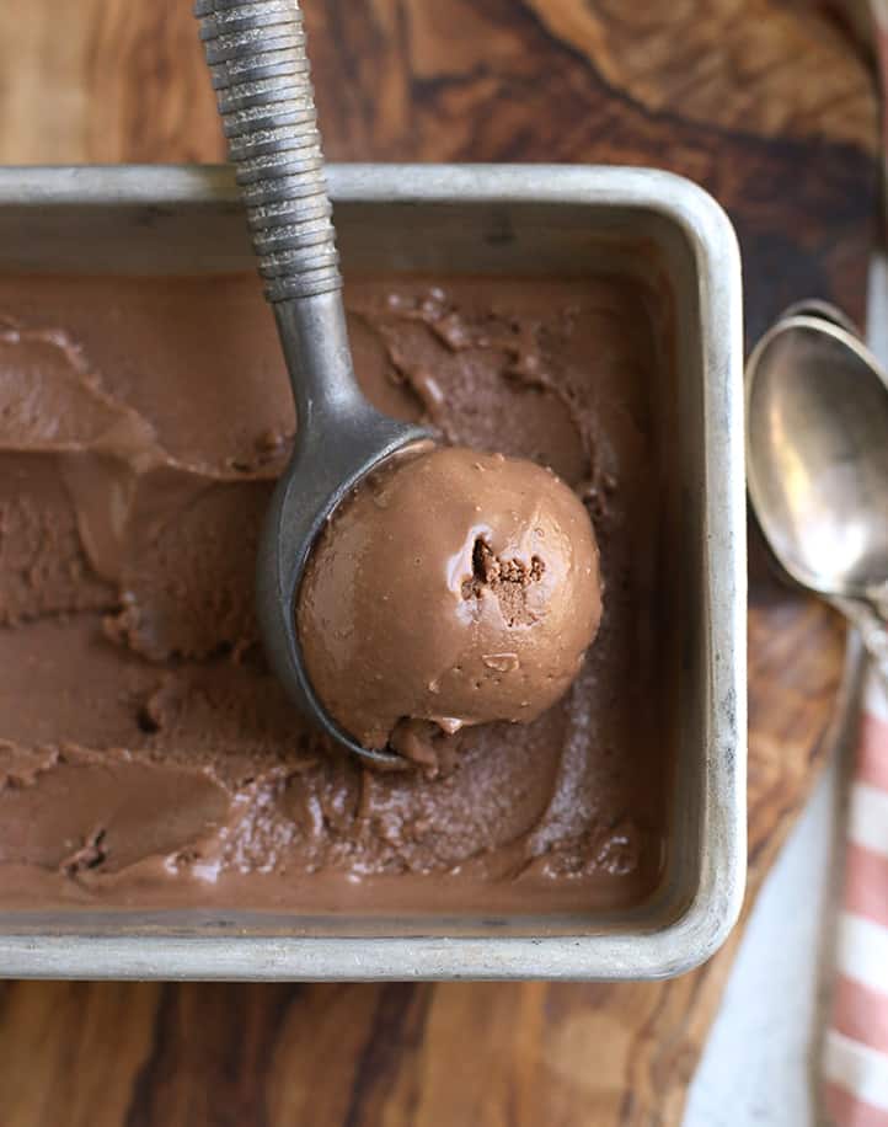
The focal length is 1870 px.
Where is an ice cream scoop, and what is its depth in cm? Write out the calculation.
Pixel: (449, 597)
Edge pixels: (319, 695), (577, 498)
Span in the image = sqrt((577 - 319)**2 + (695 - 498)**2) = 325 px
Real span ~ 4.9 cm
Depth = focal length * real span / span in the image = 1870 * 4.9 / 325 = 28.2 cm
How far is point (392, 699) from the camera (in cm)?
28.5
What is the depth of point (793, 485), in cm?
32.6
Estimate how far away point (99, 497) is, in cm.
31.0
